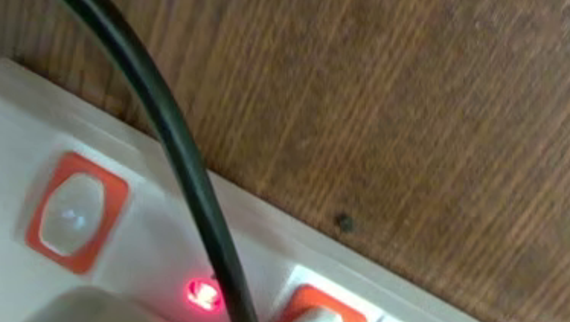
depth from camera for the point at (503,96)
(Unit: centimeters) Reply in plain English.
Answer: The depth is 9.6 cm.
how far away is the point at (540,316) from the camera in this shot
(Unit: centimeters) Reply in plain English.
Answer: It's roughly 10.5 cm from the lens.
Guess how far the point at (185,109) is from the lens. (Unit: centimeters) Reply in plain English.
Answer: It's about 11.6 cm away.
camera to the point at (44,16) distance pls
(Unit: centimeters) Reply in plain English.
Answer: The camera is 11.9 cm from the point at (44,16).
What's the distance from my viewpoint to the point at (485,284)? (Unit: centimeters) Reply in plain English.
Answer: Close to 10.7 cm.
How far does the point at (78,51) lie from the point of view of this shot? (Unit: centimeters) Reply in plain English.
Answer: It's 11.9 cm away.
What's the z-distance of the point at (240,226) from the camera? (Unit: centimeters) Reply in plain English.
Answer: About 10.0 cm.
